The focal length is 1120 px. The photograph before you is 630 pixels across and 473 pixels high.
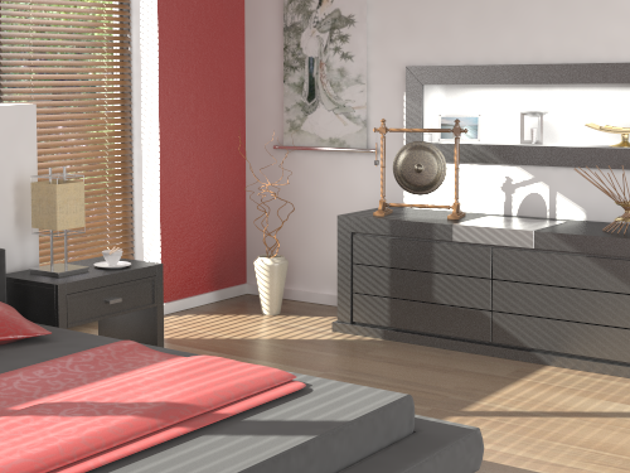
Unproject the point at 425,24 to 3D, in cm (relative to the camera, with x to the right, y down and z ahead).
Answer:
(59, -114, 603)

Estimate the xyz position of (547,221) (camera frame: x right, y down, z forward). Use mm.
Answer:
(1119, -79, 5576)

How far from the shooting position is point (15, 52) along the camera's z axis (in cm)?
549

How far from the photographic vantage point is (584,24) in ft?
18.3

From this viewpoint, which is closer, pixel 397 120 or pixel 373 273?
pixel 373 273

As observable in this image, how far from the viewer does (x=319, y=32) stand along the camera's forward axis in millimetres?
6374

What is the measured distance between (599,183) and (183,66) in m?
2.31

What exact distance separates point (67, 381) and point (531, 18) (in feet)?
10.6

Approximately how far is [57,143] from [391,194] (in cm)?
186

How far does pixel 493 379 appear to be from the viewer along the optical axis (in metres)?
5.02

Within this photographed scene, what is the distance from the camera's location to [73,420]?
3.12 metres

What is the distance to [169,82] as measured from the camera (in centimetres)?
614

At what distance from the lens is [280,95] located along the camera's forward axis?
6.60 meters

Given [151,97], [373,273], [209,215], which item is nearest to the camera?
[373,273]

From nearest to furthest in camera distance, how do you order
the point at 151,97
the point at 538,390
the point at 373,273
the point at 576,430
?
the point at 576,430 < the point at 538,390 < the point at 373,273 < the point at 151,97

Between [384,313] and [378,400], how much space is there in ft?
7.15

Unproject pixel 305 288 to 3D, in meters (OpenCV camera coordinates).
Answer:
(-0.06, 0.30, 6.66)

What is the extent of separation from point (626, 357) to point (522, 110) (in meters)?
1.56

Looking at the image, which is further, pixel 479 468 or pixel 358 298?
pixel 358 298

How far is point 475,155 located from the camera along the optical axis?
5.94 m

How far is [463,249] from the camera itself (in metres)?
5.44

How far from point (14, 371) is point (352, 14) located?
3322 mm

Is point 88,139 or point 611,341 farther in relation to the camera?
point 88,139
